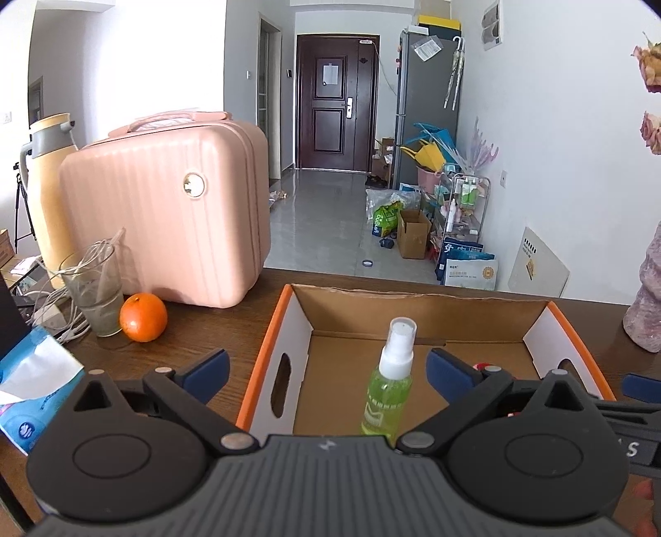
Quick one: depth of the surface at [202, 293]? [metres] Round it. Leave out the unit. 0.37
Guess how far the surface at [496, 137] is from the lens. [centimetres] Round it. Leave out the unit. 157
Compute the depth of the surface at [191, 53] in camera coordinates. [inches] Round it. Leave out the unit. 75
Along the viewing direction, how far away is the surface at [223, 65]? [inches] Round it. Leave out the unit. 78
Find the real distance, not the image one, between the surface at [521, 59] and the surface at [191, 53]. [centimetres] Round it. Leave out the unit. 243
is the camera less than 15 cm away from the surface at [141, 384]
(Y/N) Y
